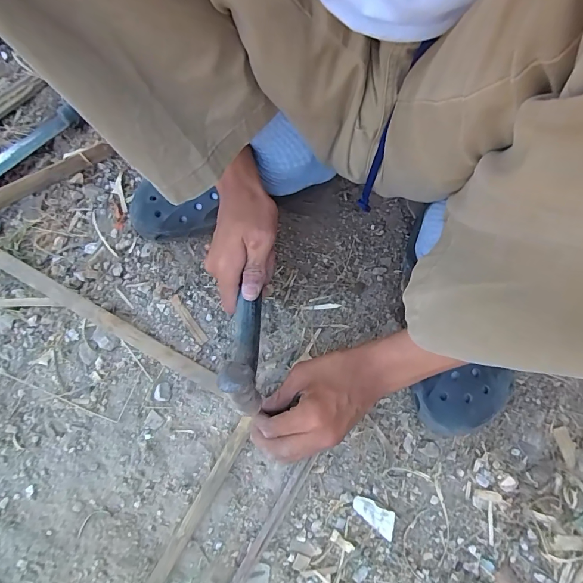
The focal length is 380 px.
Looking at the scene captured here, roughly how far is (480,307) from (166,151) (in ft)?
0.841

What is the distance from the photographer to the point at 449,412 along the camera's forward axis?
15.22 inches

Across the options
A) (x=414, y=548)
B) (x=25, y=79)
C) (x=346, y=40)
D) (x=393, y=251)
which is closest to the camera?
(x=346, y=40)

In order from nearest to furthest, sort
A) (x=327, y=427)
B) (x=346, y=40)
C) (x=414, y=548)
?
(x=346, y=40) < (x=327, y=427) < (x=414, y=548)

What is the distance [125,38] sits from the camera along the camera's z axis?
0.249 m

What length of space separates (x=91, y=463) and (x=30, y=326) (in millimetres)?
181

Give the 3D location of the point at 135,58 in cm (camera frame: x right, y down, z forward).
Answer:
(-10.6, -15.8, 25.9)

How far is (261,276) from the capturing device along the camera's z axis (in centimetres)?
39.5

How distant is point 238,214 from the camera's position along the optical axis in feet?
1.311

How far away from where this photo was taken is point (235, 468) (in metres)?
0.417

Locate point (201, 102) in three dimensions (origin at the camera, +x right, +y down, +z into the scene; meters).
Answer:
(-0.073, -0.153, 0.309)

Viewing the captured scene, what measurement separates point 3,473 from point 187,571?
0.220m

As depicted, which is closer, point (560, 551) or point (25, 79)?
point (560, 551)

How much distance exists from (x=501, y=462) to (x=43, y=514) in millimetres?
484

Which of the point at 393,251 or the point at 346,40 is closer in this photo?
the point at 346,40

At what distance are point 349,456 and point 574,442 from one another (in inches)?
9.56

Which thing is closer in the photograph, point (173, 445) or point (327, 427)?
point (327, 427)

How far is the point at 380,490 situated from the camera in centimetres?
40.9

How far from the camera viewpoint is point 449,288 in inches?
11.16

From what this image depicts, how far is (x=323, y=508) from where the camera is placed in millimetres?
398

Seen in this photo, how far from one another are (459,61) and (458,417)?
323mm

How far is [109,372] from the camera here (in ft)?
1.469

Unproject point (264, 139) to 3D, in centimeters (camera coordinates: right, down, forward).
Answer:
(-2.9, -16.0, 40.2)
